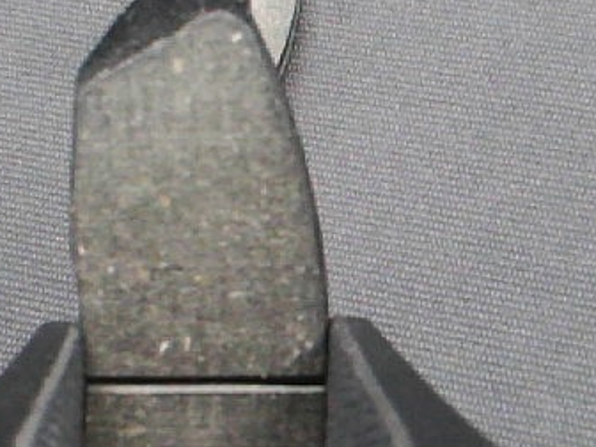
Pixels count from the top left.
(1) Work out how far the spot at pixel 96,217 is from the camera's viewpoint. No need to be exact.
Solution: 11 centimeters
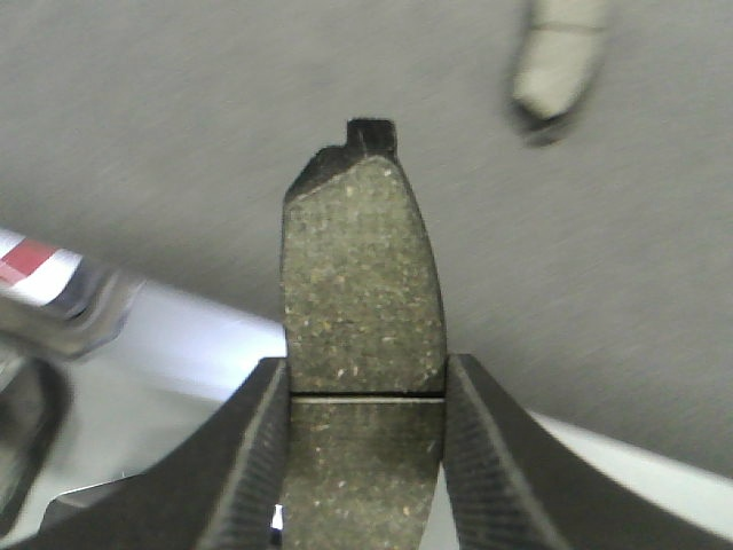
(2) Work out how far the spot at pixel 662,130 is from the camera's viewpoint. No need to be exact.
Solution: 29 centimeters
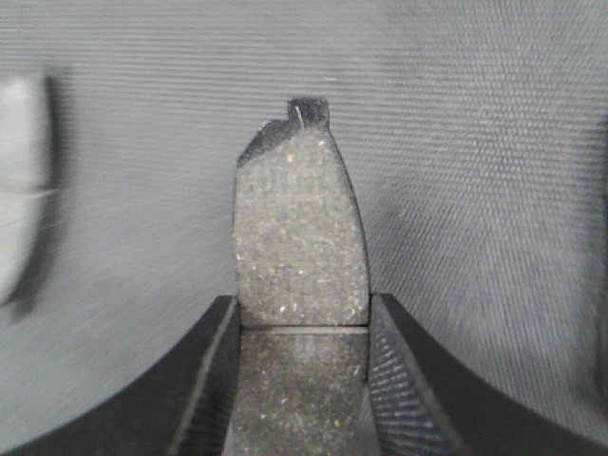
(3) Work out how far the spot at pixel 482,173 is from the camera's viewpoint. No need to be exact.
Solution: 15 centimeters
